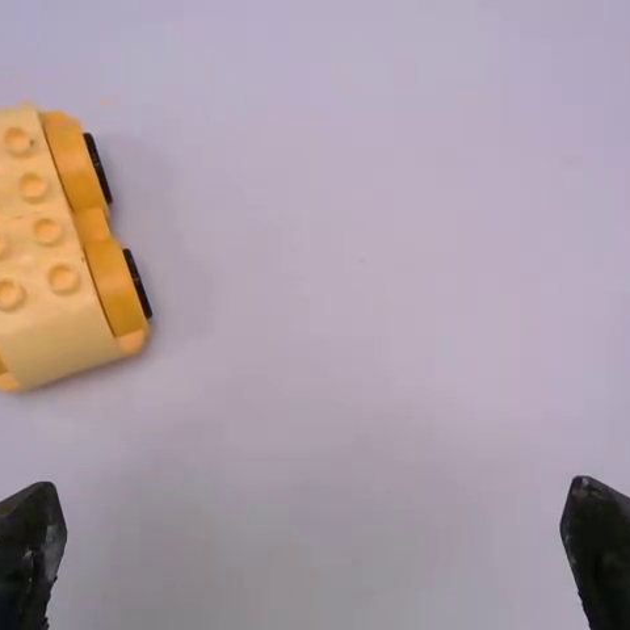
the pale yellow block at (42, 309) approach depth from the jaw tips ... 69 mm
